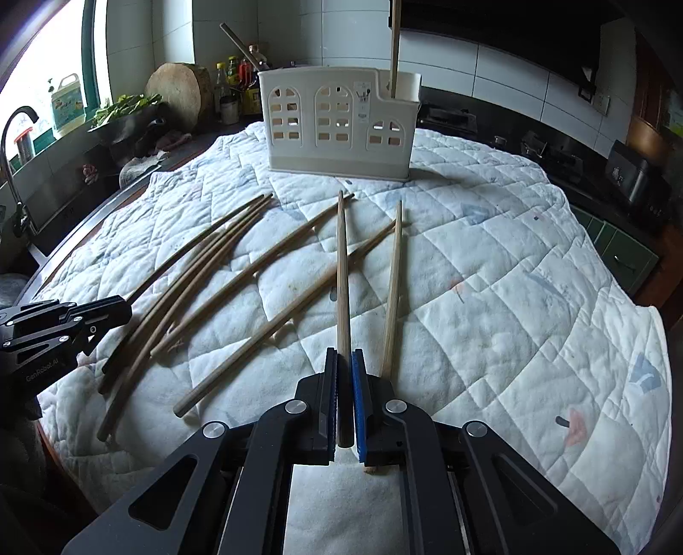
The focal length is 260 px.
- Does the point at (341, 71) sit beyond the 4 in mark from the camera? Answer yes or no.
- yes
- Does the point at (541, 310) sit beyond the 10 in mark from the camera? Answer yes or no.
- no
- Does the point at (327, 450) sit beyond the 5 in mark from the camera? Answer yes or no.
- no
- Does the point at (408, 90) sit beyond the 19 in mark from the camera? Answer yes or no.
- no
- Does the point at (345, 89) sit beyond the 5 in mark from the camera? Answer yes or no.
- yes
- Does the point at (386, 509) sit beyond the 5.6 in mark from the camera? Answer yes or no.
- no
